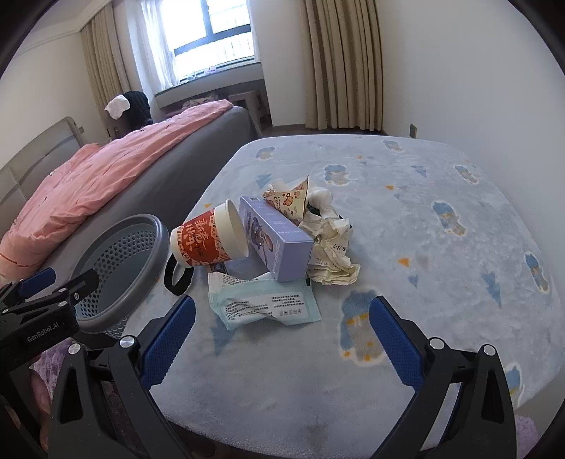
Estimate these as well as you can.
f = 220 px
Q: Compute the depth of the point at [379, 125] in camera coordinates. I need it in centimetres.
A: Roughly 164 cm.
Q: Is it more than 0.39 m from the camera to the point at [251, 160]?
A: Yep.
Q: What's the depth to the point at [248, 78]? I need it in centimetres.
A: Roughly 175 cm.
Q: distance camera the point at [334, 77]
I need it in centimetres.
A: Roughly 142 cm.
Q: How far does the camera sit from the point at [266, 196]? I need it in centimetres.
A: Roughly 28 cm.
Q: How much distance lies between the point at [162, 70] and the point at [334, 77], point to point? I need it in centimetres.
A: Roughly 212 cm.
